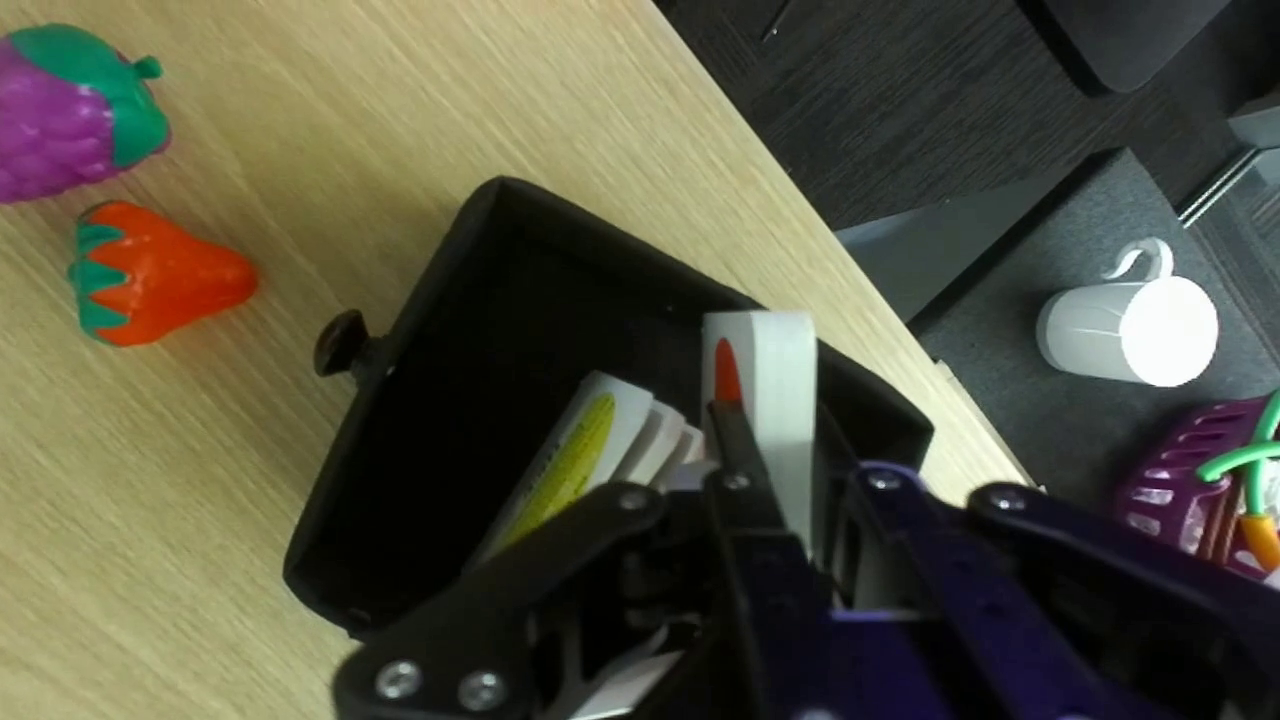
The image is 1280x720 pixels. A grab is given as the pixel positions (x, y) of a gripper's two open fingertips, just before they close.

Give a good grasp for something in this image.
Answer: [[158, 378], [172, 178]]

